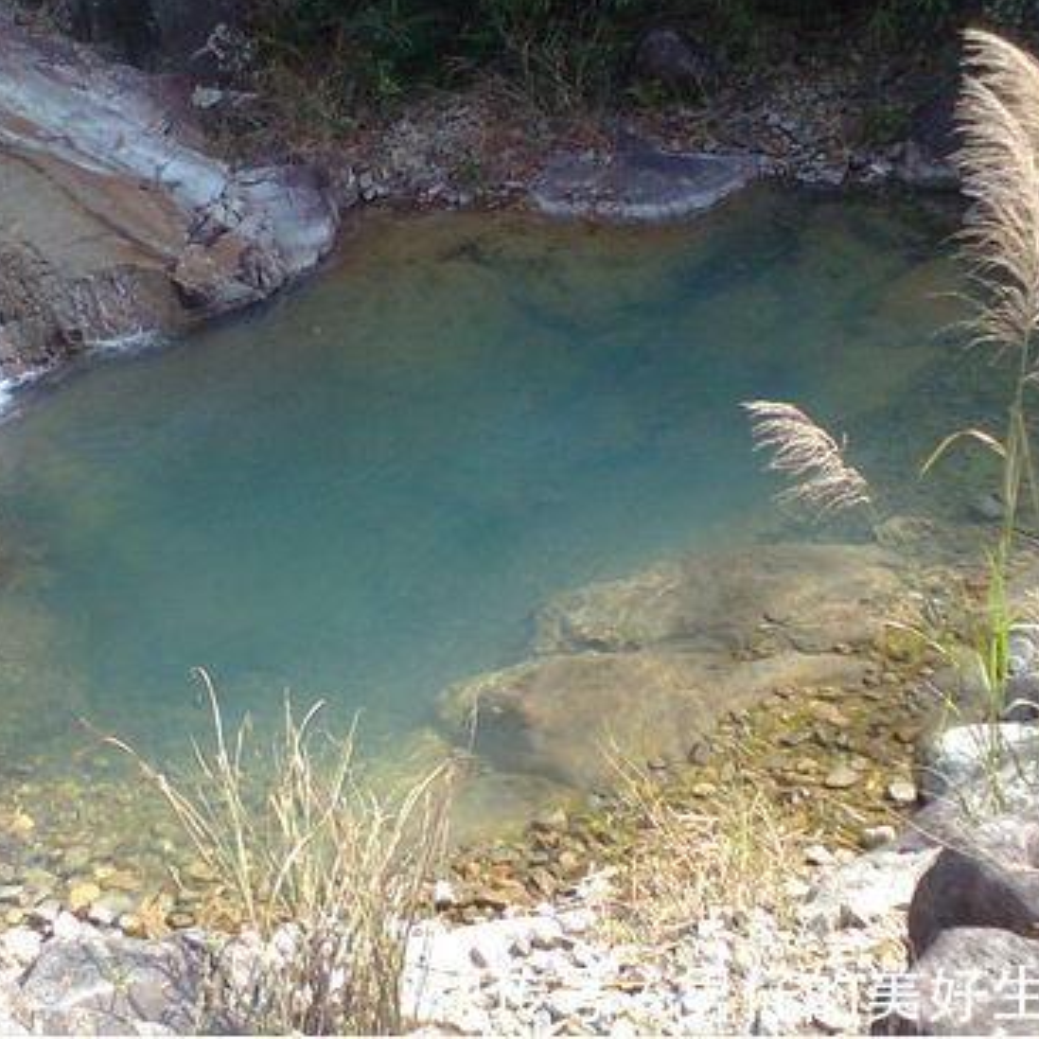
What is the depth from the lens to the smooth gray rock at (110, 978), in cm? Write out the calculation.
Edges: (20, 983), (198, 987)
True size across the line of sight ≈ 32.8 cm
Size in pixels = sqrt((198 - 20)^2 + (987 - 983)^2) = 178 px
Focal length ≈ 1620 px
Depth = focal length * true size / size in pixels = 1620 * 32.8 / 178 = 298.5 cm
